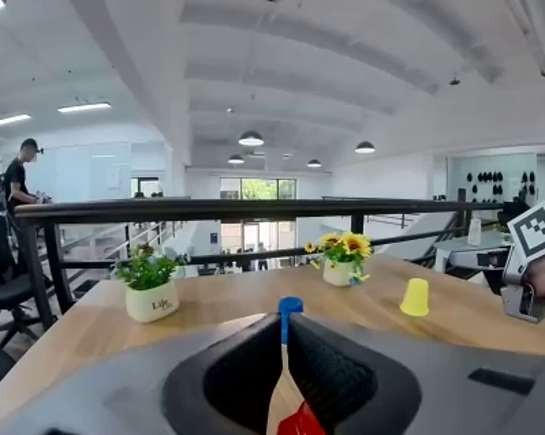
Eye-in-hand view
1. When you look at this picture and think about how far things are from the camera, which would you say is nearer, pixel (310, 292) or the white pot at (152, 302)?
the white pot at (152, 302)
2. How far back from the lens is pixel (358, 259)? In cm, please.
about 57.8 cm
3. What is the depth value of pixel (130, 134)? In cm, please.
about 409.3 cm
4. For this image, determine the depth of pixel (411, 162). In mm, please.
about 4933 mm
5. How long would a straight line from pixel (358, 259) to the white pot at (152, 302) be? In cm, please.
about 55.4 cm
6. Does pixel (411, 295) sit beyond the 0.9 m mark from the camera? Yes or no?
no
